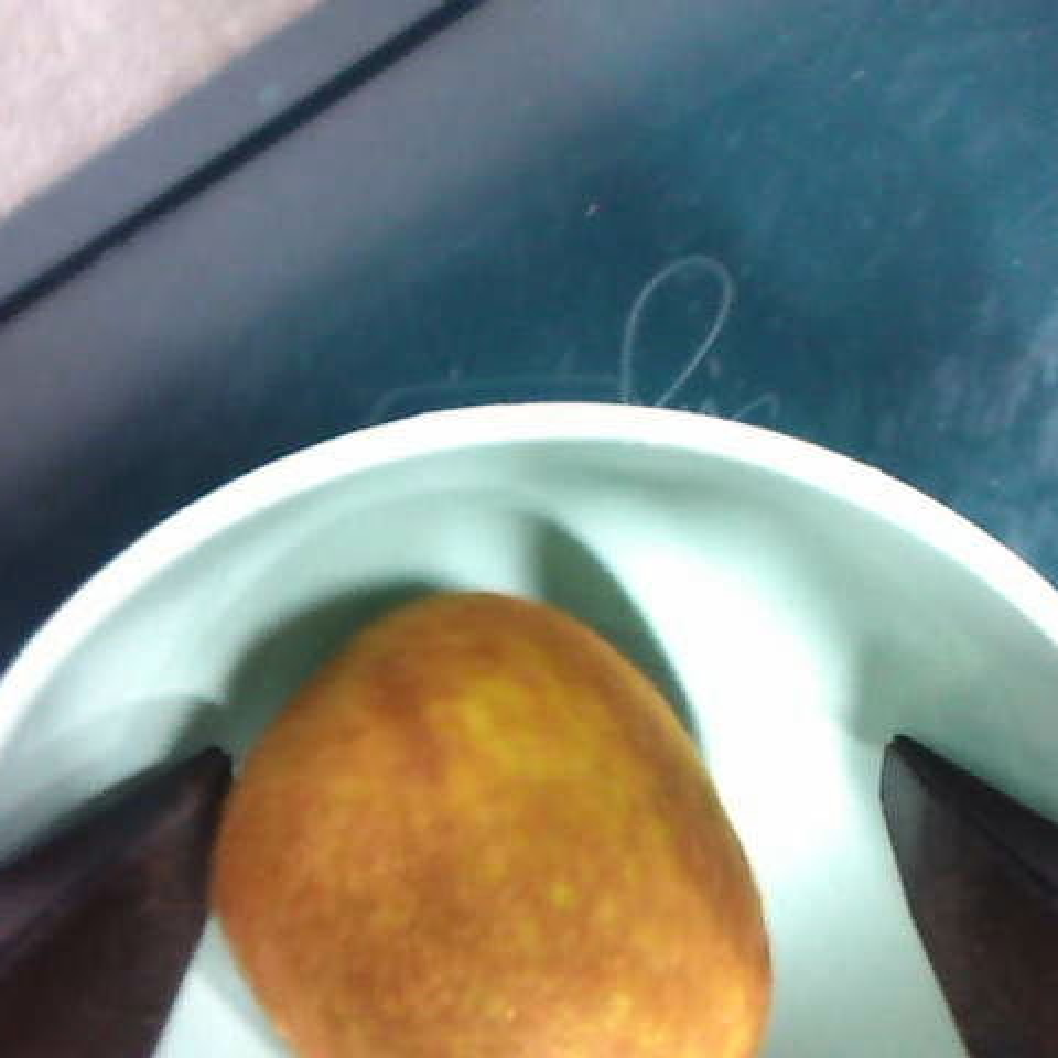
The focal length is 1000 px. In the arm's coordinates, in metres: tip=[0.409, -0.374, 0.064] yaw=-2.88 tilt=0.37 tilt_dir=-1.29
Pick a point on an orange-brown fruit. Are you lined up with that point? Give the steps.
Orange-brown fruit: pixel (492, 838)
Going straight down, the gripper lands at: (570, 770)
Error right in the picture: about -0.008 m
Error up in the picture: about -0.002 m
Picture right, in the arm's axes = (cos(yaw), sin(yaw)) = (cos(-2.88), sin(-2.88)) = (-0.966, -0.259)
Picture up, in the arm's axes = (-sin(yaw), cos(yaw)) = (0.259, -0.966)
Move = error right * picture right + error up * picture up = -0.008 * (-0.966, -0.259) + (-0.002) * (0.259, -0.966) = (0.007, 0.004) m
Goal = tip + move = (0.409, -0.374) + (0.007, 0.004) = (0.416, -0.370) m
Length of the move = sqrt(0.007^2 + 0.004^2) = 0.008 m
Lined up (within 0.02 m)? 0.008 < 0.02, so yes
